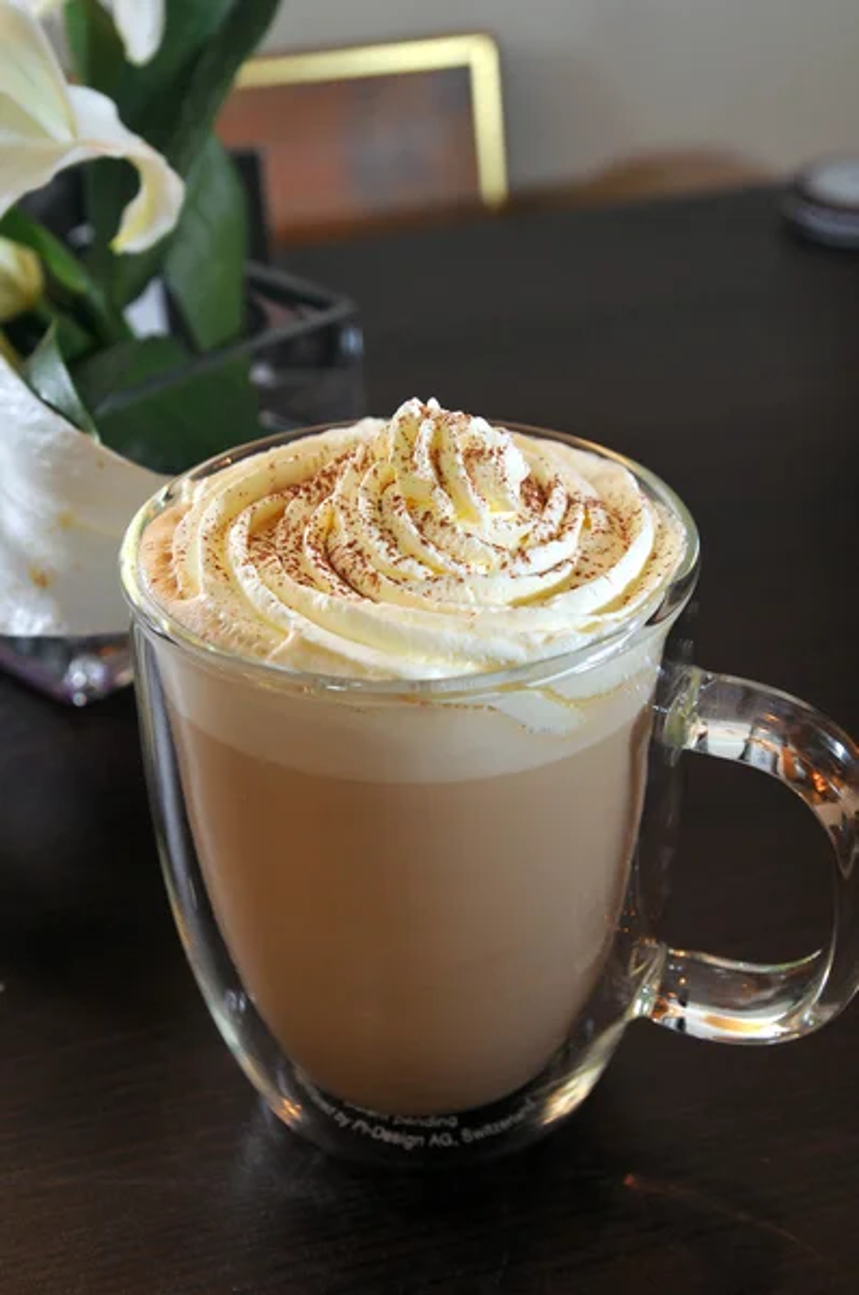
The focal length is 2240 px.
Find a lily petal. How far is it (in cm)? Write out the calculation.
Pixel: (141, 156)
Opposite edges: (83, 87), (162, 236)
Span in pixels = sqrt((162 - 83)**2 + (236 - 87)**2) = 169 px
True span ~ 3.4 cm
Depth = focal length * true span / span in pixels = 2240 * 3.4 / 169 = 45.1 cm
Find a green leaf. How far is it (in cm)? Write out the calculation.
Pixel: (210, 251)
Opposite edges: (206, 348), (212, 137)
Span in pixels = sqrt((212 - 206)**2 + (348 - 137)**2) = 211 px
True span ~ 5.0 cm
Depth = focal length * true span / span in pixels = 2240 * 5.0 / 211 = 53.1 cm
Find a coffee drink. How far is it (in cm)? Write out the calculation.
Pixel: (400, 778)
Opposite edges: (406, 409), (419, 1114)
Span in pixels = sqrt((419 - 406)**2 + (1114 - 409)**2) = 705 px
True span ~ 11.6 cm
Depth = focal length * true span / span in pixels = 2240 * 11.6 / 705 = 36.9 cm
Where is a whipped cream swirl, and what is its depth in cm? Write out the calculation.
Pixel: (408, 551)
Opposite edges: (141, 555), (680, 538)
Span in pixels = sqrt((680 - 141)**2 + (555 - 538)**2) = 539 px
True span ~ 8.9 cm
Depth = focal length * true span / span in pixels = 2240 * 8.9 / 539 = 37.0 cm
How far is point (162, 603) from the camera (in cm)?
36.3
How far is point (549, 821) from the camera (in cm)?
36.5
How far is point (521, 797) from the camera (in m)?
0.36
